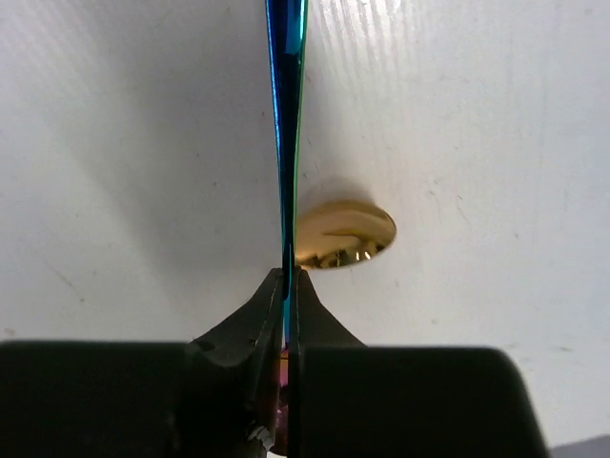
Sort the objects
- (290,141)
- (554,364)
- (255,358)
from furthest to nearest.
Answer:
(554,364)
(290,141)
(255,358)

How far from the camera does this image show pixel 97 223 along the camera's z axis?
0.16 metres

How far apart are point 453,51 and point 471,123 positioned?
0.03m

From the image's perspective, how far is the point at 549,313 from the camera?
227 millimetres

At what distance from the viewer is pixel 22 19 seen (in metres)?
0.12

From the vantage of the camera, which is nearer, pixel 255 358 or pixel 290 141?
pixel 255 358

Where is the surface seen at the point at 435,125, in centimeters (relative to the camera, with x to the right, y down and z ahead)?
(5.2, -4.4, 14.8)

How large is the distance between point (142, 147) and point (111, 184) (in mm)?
23

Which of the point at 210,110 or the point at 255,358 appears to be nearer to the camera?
the point at 255,358

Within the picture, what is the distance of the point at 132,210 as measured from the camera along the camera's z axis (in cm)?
15.9

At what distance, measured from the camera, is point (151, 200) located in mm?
158

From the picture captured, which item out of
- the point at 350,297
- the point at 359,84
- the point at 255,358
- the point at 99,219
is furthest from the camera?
the point at 350,297

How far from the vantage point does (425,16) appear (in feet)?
0.41

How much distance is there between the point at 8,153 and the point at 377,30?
144mm

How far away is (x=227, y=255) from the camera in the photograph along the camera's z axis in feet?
0.58

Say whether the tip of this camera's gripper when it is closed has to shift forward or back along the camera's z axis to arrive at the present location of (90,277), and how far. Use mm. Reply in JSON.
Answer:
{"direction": "forward", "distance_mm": 30}

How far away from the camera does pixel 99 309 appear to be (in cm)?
19.3

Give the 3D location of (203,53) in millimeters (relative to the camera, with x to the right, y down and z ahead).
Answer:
(-35, -61, 126)

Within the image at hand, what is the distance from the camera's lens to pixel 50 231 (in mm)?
162

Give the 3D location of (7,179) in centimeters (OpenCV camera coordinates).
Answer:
(-11.8, -2.2, 14.7)

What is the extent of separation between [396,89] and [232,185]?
0.246 ft

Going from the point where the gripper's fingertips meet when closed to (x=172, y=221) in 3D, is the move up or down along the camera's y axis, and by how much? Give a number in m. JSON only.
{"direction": "up", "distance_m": 0.022}

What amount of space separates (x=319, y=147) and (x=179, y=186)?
0.06 meters

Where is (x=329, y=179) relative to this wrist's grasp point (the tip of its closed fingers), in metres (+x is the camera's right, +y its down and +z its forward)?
(0.016, -0.040, 0.010)

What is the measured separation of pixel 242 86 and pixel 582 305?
234mm

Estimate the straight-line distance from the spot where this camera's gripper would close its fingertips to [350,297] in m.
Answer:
0.06

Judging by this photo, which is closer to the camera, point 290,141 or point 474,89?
point 290,141
